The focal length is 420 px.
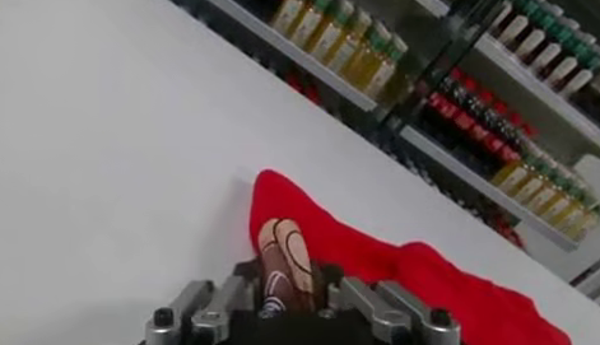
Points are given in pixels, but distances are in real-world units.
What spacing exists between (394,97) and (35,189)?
1.258 m

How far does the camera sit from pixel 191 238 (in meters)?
0.220

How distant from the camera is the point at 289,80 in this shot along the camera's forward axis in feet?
4.685

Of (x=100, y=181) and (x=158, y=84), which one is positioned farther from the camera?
(x=158, y=84)

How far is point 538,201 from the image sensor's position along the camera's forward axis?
1606mm

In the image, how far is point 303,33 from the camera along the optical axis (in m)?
1.313

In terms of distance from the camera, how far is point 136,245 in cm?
19.1

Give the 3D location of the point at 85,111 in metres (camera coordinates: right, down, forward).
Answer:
(-0.131, -0.037, 0.245)

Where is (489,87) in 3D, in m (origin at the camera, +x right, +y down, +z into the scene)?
(0.738, -0.334, 1.709)

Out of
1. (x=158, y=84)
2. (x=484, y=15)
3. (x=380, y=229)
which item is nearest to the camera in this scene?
(x=158, y=84)

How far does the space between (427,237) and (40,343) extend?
1.294 ft

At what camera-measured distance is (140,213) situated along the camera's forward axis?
0.210 metres

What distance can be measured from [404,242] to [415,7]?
4.592 feet

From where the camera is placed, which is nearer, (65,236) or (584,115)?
(65,236)

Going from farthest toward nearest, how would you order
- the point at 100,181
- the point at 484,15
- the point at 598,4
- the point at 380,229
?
the point at 598,4
the point at 484,15
the point at 380,229
the point at 100,181

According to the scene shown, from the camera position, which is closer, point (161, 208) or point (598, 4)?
point (161, 208)

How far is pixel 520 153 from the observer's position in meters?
1.533

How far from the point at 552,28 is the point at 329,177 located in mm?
1307

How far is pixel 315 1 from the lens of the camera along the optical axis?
129.0 centimetres

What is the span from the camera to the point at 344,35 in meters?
1.332

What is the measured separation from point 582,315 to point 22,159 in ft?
2.321

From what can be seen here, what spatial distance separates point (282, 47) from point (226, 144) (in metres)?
1.040

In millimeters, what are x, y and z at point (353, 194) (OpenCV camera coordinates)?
(51, 21, 421)
